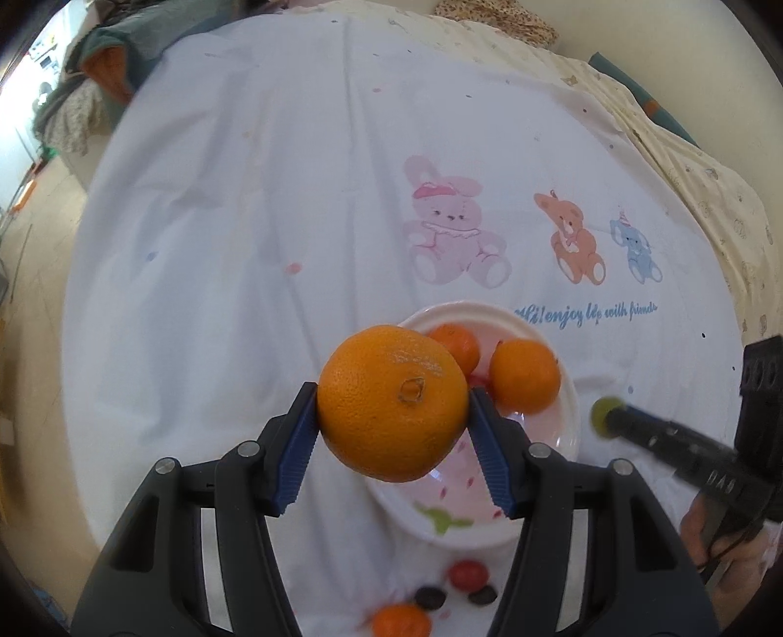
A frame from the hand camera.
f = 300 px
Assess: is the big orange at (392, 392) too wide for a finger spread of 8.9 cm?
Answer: no
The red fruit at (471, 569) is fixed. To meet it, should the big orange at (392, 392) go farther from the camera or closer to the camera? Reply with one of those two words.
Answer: farther
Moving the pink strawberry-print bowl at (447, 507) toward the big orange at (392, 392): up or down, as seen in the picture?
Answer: up
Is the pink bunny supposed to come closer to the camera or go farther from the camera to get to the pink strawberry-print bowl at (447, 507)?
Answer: closer
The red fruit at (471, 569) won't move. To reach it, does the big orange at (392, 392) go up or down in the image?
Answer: down
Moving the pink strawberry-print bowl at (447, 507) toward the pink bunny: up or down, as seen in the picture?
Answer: up
